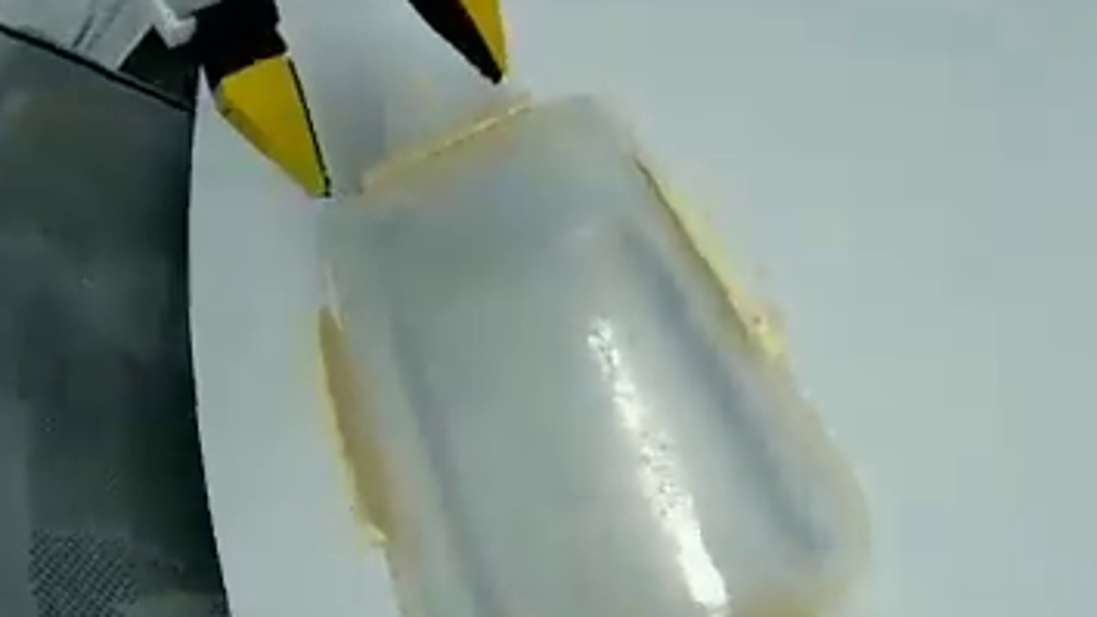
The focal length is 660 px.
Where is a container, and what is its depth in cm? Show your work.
Pixel: (571, 432)
Edges: (383, 519), (756, 323)
Apparent size = sqrt((756 - 383)^2 + (519 - 323)^2) = 421 px
True size ≈ 15.6 cm
Depth = focal length * true size / apparent size = 660 * 15.6 / 421 = 24.5 cm
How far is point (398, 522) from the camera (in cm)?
22.7
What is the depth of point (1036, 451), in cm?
19.5
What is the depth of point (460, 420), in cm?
24.0
